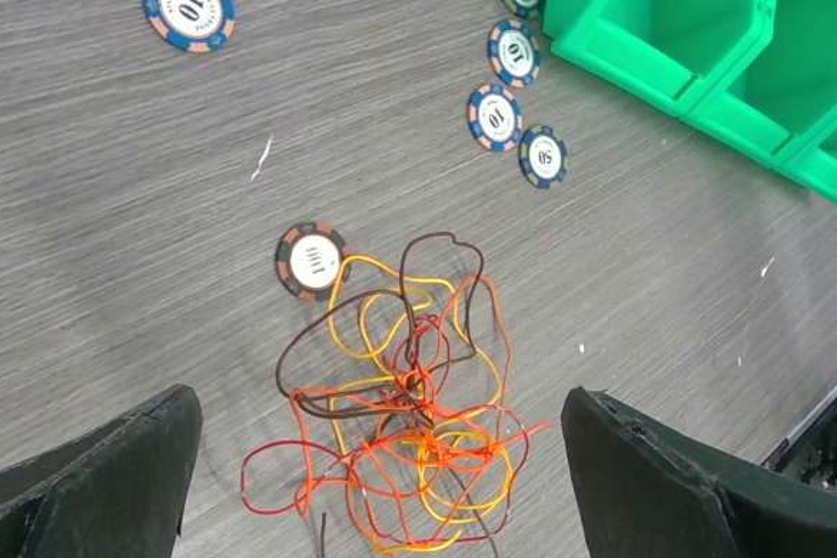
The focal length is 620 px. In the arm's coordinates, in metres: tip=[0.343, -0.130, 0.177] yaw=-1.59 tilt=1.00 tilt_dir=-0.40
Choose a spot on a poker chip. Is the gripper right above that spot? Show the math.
Poker chip: at (189, 5)
Spot straight below the gripper: (218, 368)
Gap right in the image ≈ -0.016 m
Gap up in the image ≈ 0.167 m
Image right, in the arm's axes = (cos(yaw), sin(yaw)) = (cos(-1.59), sin(-1.59)) = (-0.019, -1.000)
Image up, in the arm's axes = (-sin(yaw), cos(yaw)) = (1.000, -0.019)
Move = gap right × image right + gap up × image up = -0.016 × (-0.019, -1.000) + 0.167 × (1.000, -0.019) = (0.167, 0.013) m
New position = tip + move = (0.343, -0.130) + (0.167, 0.013) = (0.510, -0.117) m
Length of the move = √(0.167² + 0.013²) = 0.168 m
Lined up (within 0.02 m)? 0.168 ≥ 0.02, so no
